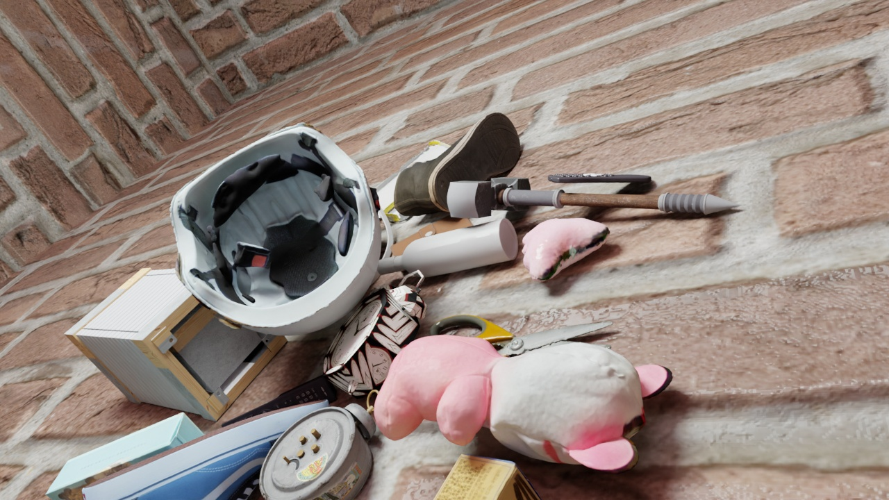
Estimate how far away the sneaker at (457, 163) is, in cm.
99.9
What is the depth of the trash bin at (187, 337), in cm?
88.7
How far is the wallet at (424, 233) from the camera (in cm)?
91.3
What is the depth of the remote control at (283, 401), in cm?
72.4
